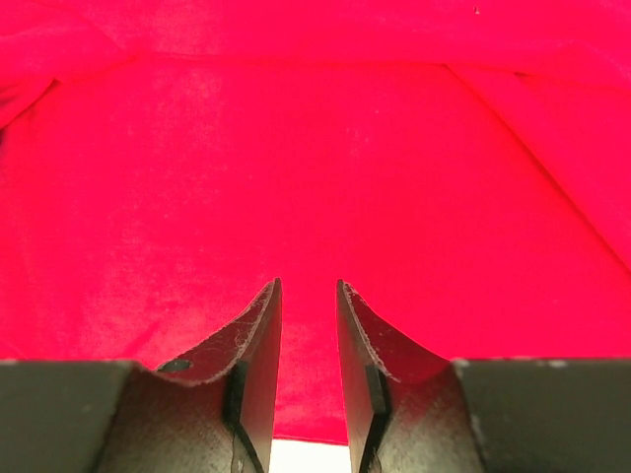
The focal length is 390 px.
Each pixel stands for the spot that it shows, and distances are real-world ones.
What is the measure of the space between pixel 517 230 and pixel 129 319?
253mm

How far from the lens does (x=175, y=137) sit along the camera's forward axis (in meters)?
0.249

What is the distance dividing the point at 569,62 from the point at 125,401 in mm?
267

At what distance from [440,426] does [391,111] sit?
217mm

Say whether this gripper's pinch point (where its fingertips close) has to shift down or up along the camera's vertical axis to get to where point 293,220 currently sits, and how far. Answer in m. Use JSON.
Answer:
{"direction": "up", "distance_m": 0.031}

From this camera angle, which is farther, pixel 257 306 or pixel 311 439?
pixel 311 439

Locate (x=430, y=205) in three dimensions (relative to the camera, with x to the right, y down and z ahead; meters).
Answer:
(0.070, -0.019, 0.232)

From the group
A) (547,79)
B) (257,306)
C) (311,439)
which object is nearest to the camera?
(257,306)

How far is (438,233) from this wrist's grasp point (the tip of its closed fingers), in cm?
11.5

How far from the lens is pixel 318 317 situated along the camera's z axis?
243mm

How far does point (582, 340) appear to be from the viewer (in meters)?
0.224

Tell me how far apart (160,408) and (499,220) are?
227 mm

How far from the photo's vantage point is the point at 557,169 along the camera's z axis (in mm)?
219

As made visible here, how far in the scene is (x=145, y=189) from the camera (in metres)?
0.253

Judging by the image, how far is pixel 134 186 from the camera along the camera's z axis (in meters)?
0.254

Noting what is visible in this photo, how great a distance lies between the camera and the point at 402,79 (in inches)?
9.04

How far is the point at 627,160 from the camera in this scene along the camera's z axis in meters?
0.216

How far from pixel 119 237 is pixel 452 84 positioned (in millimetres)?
232

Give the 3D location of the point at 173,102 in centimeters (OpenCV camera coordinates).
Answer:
(-9.1, -8.7, 24.8)

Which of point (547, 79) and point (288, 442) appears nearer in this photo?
point (547, 79)

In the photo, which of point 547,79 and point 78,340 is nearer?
point 547,79

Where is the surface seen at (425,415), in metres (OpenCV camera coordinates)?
(0.013, 0.020, 0.044)

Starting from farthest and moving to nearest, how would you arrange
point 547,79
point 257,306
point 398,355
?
point 547,79 → point 257,306 → point 398,355

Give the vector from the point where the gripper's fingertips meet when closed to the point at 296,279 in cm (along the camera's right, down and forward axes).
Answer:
(-0.9, 0.6, 9.5)

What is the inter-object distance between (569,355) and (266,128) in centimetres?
22.8

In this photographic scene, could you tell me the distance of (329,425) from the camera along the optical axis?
9.66 inches

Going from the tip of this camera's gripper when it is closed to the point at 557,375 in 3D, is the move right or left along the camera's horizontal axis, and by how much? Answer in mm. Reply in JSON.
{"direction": "right", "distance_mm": 23}
